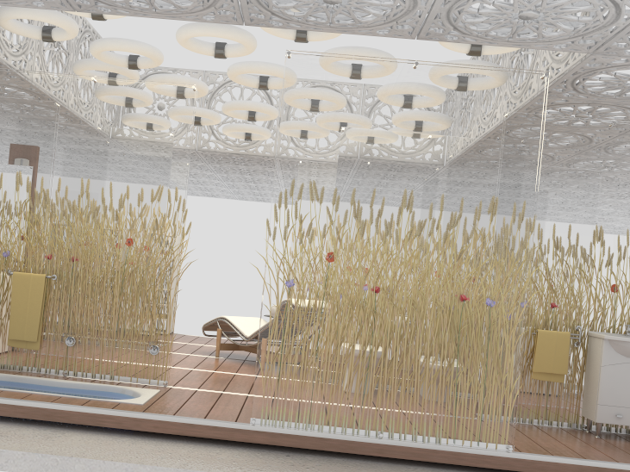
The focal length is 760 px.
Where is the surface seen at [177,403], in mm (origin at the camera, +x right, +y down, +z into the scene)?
(-1045, 1279, 5736)

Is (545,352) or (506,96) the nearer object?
(506,96)

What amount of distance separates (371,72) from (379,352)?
1921 millimetres

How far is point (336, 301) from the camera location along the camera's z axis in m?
5.25

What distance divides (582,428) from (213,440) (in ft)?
10.4

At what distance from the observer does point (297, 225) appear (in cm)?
527

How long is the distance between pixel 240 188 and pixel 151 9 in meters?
11.0

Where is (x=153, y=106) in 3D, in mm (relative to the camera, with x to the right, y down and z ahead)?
(-1387, -1115, 6556)

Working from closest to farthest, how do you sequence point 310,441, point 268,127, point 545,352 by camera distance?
point 310,441 < point 545,352 < point 268,127

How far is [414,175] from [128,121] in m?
2.66

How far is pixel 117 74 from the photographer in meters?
8.50

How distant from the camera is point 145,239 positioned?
21.3 feet

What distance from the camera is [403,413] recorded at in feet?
17.1

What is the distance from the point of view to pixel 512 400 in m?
5.23

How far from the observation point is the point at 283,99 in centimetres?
532

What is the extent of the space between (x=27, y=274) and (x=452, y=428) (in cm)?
372

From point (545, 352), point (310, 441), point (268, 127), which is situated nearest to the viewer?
point (310, 441)

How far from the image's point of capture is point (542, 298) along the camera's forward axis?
6.52m

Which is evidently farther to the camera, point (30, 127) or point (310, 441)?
point (30, 127)

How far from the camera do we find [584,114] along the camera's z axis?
23.8ft

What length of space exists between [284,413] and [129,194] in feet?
8.14

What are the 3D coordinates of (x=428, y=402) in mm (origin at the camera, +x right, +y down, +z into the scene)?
(773, 1137, 5220)

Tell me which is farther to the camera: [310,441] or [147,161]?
[147,161]
